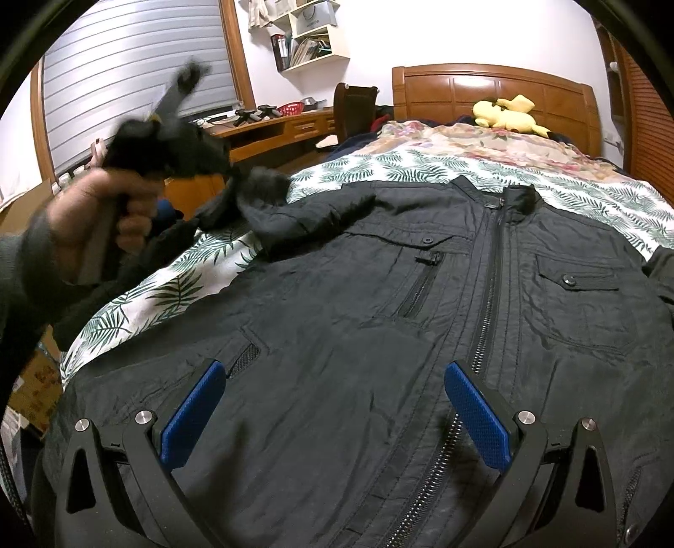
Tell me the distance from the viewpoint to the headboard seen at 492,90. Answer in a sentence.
Seen from the camera, the headboard seen at 492,90 lies at a depth of 1023 mm.
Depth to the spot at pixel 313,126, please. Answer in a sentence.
In this image, the depth of the spot at pixel 313,126 is roughly 1401 mm.
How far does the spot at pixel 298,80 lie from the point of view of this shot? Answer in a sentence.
Measured from the camera, the spot at pixel 298,80 is 1593 mm away.
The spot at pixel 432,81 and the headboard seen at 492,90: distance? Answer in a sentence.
The segment joining the spot at pixel 432,81 and the headboard seen at 492,90 has a length of 390 mm.
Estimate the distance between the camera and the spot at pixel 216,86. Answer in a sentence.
In this image, the depth of the spot at pixel 216,86 is roughly 1241 mm.
